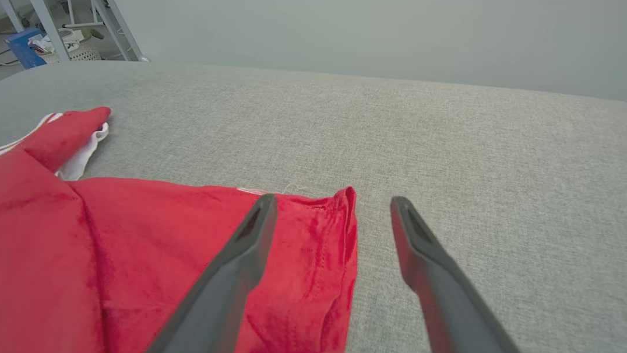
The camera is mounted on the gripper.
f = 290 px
### The spot at pixel (117, 137) is less than 120 millimeters from camera, true?
no

### Say the depth of the spot at pixel (165, 123). Give it in mm.
291 millimeters

### how far is it the spot at pixel (24, 11) to the spot at pixel (117, 137)
Give it in mm.
3201 millimeters

### If I drew a straight line from the spot at pixel (463, 251) to the spot at pixel (165, 123), how long would it be in mm?
286 millimeters

### The spot at pixel (463, 251) is it farther from camera than the spot at pixel (24, 11)?
no

### What's the range from the camera to the spot at pixel (301, 349) in mm?
132 millimeters

### Find the depth of the spot at pixel (570, 300). Give it in mm.
142 millimeters

